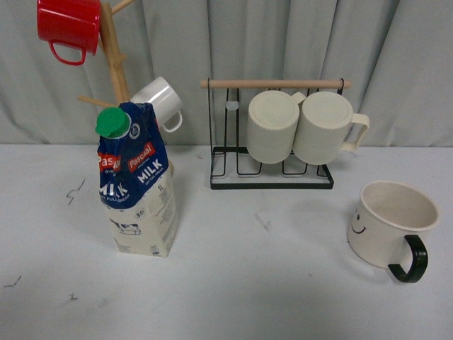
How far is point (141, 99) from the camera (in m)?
0.464
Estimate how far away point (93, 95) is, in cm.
53.1
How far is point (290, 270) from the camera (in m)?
0.395
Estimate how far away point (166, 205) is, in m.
0.373
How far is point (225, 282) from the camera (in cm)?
37.3
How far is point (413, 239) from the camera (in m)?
0.337
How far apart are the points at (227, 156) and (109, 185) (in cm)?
25.2
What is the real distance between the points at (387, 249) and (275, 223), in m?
0.154
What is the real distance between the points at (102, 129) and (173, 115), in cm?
21.4
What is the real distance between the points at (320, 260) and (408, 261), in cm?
10.6
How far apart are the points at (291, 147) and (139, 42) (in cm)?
31.8
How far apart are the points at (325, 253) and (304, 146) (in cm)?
16.5
